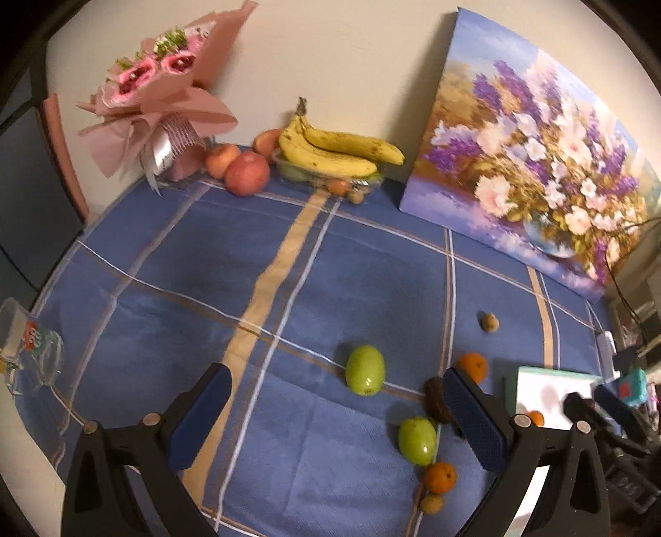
Q: If y grows downward from the top of the photo, does the orange at (439,478) have a bigger y than the flower painting?
A: yes
Q: Which would a tape measure from the camera show a smaller reading for, the flower painting or the orange at (439,478)?
A: the orange
Q: If this image were mirrored top-to-bottom, would the green fruit at (366,366) then be to the right or left of the flower painting?
A: left
Q: Camera's view: is rightward or leftward the way to push the flower painting so it ends up touching the green fruit at (366,366)?
A: leftward
